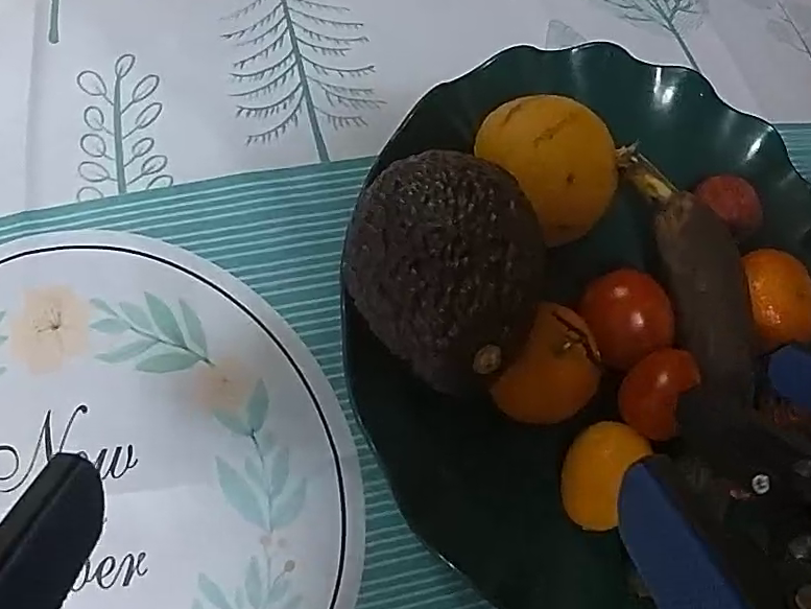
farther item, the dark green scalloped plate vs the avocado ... dark green scalloped plate
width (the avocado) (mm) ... 61
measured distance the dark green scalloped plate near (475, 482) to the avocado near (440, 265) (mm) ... 77
